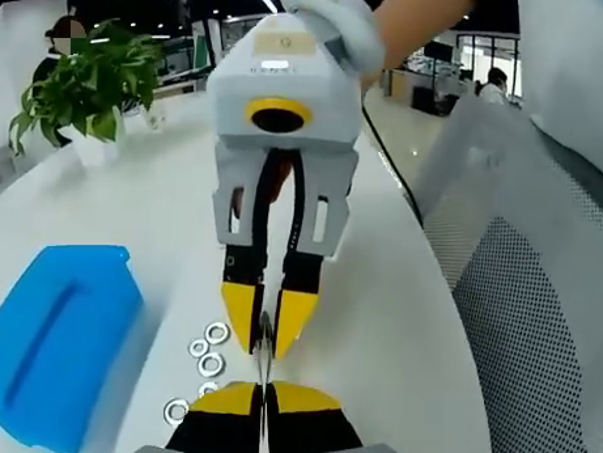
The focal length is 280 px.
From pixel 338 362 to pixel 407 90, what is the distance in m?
5.710

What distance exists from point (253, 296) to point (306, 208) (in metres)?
0.059

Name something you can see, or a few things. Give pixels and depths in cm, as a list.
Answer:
- tweezers (263, 352): 17.2 cm

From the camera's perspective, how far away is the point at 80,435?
9.6 centimetres

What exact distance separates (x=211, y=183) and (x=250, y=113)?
0.295 meters

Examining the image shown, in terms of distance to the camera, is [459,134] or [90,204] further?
[90,204]

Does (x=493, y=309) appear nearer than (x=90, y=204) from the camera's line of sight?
Yes

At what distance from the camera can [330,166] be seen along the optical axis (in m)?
0.156

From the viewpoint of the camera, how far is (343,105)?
112 mm

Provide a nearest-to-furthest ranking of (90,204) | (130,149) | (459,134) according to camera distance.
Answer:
(459,134), (90,204), (130,149)

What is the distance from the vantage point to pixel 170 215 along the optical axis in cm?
31.8

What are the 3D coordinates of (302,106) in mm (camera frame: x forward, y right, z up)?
(107, 2, 49)

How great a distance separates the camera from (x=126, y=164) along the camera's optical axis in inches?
19.59

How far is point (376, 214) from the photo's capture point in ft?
1.030

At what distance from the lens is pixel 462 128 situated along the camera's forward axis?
0.279m

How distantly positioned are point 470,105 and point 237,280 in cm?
32.1

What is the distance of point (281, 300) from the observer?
153mm

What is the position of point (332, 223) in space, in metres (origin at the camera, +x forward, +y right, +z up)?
(0.157, 0.018, 0.002)
